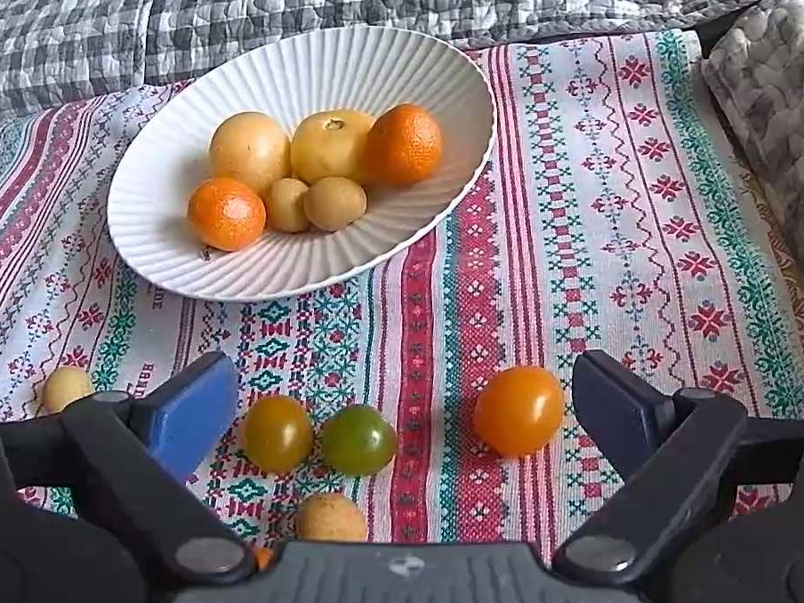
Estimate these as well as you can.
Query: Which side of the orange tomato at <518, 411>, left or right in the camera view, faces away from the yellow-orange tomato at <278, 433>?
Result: right
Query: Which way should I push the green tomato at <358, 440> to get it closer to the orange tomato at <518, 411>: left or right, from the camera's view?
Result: right
